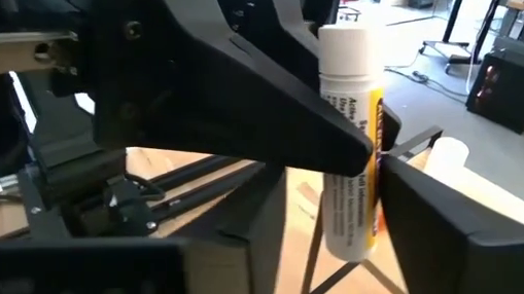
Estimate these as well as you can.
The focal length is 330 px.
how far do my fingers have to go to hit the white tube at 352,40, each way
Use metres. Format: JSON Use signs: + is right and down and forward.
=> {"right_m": 0.002, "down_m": -0.042, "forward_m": -0.004}
